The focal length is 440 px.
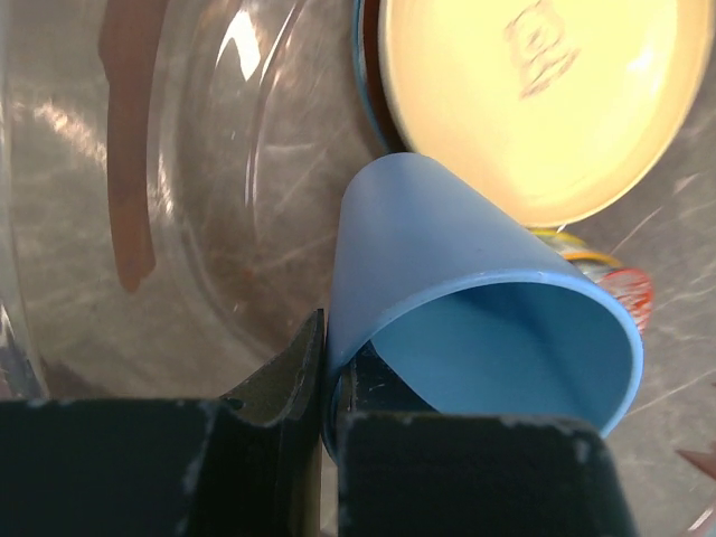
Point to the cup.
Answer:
[470,291]

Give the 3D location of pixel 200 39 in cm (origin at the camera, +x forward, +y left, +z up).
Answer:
(23.8, 8.5, 12.7)

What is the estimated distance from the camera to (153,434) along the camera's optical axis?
0.033 m

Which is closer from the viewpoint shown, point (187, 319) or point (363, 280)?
point (363, 280)

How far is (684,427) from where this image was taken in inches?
17.90

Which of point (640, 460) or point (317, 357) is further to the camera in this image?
point (640, 460)

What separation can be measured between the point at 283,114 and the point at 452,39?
103mm

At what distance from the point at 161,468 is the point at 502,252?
9.2cm

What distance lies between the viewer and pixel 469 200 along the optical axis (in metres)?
0.147

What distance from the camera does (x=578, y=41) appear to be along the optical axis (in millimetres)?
251

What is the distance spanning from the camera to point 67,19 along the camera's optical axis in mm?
221

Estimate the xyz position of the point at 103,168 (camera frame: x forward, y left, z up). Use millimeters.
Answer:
(246, 143, 58)

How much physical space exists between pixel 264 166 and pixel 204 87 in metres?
0.054

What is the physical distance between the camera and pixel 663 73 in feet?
0.851

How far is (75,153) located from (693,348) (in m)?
0.533

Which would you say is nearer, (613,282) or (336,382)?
(336,382)

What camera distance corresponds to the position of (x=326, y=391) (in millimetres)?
87

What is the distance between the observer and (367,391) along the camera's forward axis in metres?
0.083
